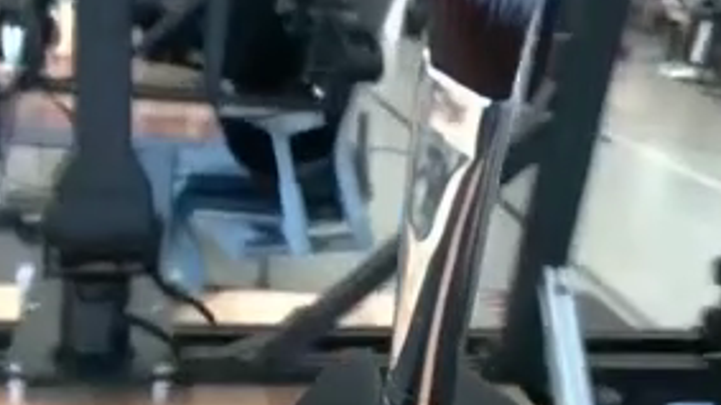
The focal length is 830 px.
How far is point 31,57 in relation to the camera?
60.98 inches

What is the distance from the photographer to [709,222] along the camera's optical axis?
13.412 ft

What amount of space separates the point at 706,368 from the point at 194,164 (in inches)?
53.44

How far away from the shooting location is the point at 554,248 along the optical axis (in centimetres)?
68.3

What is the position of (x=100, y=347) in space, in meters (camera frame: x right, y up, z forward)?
(-0.201, -0.112, 0.622)

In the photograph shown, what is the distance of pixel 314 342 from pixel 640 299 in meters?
2.67

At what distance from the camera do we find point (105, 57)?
0.57 m

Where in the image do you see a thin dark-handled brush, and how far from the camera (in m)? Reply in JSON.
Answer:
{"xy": [434, 243], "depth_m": 0.082}

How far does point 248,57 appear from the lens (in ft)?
5.91

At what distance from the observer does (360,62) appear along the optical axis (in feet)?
5.43

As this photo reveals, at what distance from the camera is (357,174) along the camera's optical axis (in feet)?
6.18

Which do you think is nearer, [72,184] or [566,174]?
[72,184]

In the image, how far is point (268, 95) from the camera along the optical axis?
5.853ft

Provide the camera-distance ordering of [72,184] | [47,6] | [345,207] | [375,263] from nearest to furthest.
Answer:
[72,184], [375,263], [47,6], [345,207]

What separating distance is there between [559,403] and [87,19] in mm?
456

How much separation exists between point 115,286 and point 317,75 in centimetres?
118.4

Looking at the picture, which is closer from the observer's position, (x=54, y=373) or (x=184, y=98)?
(x=54, y=373)

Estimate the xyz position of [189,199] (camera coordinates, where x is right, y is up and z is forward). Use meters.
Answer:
(-0.403, 0.004, 1.932)
